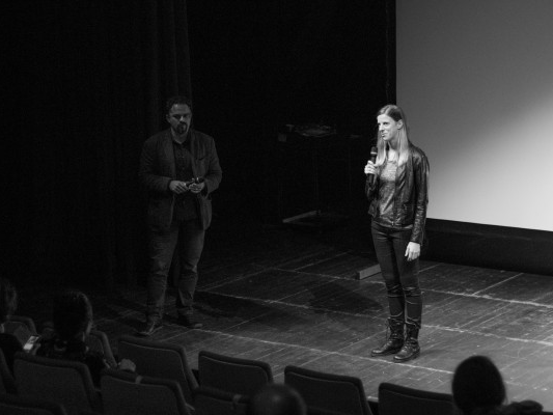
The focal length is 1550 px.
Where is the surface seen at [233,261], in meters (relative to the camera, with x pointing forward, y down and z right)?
(12.27, 0.43, -0.34)

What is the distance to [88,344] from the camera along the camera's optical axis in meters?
7.02

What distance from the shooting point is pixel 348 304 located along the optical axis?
34.3ft

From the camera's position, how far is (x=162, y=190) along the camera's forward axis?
30.7 feet

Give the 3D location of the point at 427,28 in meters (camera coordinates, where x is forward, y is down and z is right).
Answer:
(11.72, -1.36, 1.15)

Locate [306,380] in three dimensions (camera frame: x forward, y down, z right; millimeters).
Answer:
(6023, 672, 117)

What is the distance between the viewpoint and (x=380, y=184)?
8590 millimetres

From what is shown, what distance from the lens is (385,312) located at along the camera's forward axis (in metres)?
10.1

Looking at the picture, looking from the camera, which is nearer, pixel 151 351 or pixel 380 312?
pixel 151 351

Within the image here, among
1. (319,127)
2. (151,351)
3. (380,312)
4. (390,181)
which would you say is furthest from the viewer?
(319,127)

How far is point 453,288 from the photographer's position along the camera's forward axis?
1089 cm

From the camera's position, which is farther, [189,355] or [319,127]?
[319,127]

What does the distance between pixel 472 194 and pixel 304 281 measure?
1449 millimetres

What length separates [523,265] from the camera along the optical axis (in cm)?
1139

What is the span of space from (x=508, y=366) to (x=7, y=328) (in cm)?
275

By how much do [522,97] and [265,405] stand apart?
7640 millimetres

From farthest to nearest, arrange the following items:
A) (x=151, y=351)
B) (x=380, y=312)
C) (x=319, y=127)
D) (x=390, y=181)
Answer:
1. (x=319, y=127)
2. (x=380, y=312)
3. (x=390, y=181)
4. (x=151, y=351)

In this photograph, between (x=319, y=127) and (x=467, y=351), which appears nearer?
(x=467, y=351)

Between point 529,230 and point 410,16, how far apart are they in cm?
192

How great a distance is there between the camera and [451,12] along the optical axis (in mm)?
11495

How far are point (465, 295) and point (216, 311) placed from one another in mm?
1726

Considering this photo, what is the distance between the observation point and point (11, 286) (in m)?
6.59

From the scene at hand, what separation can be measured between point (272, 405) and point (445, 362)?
16.3ft
